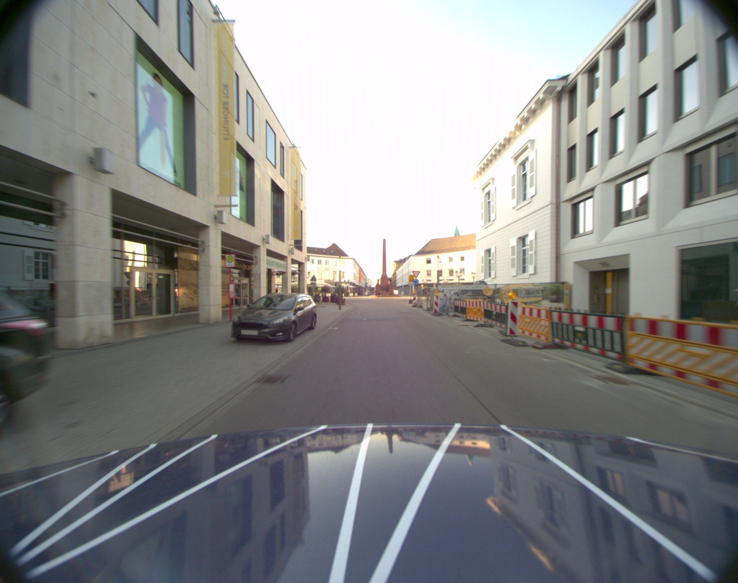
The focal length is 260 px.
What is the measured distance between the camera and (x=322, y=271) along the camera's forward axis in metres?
76.0

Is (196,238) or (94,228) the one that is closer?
(94,228)

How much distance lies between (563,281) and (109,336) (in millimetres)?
19686

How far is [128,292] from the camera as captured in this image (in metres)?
10.9

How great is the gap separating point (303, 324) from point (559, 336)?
25.0 ft

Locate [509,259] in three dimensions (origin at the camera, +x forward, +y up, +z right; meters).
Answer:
(19.70, 2.67, 10.60)

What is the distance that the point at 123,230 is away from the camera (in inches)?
440

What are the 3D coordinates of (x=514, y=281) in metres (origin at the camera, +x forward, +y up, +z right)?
(19.00, 0.94, 10.59)

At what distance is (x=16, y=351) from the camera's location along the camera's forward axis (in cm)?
276

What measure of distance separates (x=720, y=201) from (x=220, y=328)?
18217 millimetres

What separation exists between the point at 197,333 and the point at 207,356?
3769mm

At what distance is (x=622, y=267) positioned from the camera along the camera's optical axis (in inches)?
458

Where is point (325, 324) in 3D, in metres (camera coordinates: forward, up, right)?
(13.16, -1.52, -2.31)

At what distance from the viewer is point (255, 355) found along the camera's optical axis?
6.84 m

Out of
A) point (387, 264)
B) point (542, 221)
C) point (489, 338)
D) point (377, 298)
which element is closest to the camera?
point (489, 338)

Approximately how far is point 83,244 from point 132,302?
19.3 feet

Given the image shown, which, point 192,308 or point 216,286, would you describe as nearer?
point 216,286

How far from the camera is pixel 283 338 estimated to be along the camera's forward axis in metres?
7.50

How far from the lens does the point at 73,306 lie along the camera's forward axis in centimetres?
625

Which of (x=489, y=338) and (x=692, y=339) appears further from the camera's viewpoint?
(x=489, y=338)

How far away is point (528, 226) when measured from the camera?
1725 cm

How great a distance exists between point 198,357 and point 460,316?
40.1 feet

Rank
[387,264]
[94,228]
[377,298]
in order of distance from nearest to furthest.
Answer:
[94,228]
[377,298]
[387,264]
